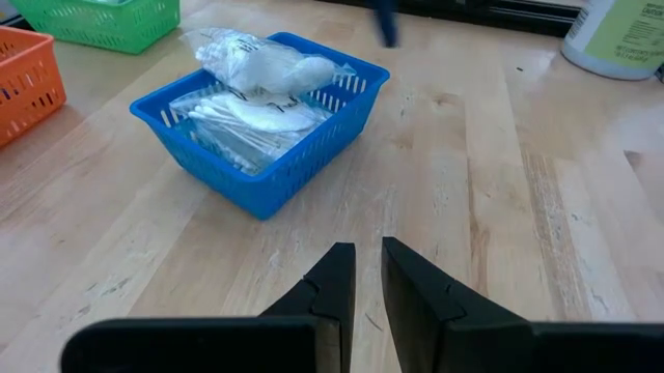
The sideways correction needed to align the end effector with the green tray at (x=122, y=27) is 23 cm left.
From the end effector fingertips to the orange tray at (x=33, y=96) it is 31 cm.
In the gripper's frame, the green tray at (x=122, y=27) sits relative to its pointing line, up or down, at 10 cm up.
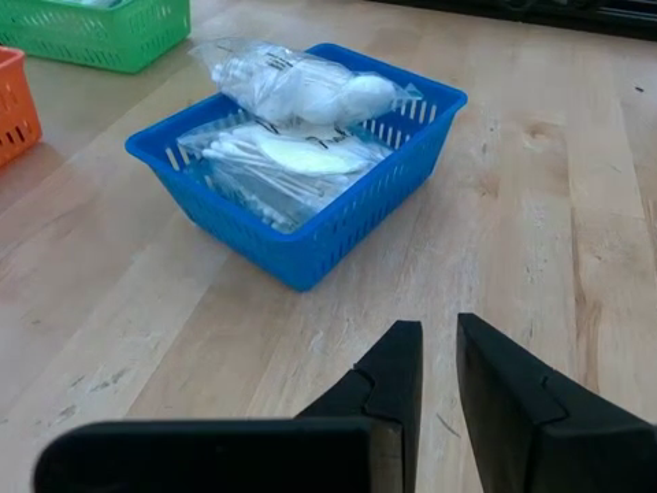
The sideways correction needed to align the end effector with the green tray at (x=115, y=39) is 23 cm left.
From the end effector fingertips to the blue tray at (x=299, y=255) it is 10 cm.
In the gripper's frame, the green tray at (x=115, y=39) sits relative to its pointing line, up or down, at 9 cm up.
